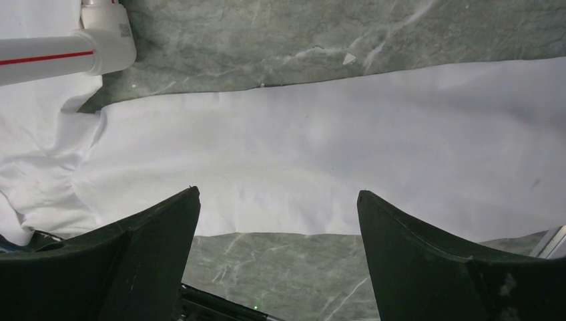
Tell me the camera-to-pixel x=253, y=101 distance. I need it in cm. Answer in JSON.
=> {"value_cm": 25.2}
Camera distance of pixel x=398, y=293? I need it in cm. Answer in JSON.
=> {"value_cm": 9.2}
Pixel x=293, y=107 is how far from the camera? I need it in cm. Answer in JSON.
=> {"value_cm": 24.5}
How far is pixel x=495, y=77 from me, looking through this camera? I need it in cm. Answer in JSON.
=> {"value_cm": 19.9}
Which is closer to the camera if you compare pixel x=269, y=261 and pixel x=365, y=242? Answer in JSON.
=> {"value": "pixel x=365, y=242"}
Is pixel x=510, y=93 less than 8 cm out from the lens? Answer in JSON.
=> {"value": false}
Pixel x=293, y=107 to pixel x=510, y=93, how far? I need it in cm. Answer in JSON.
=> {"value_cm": 15.7}
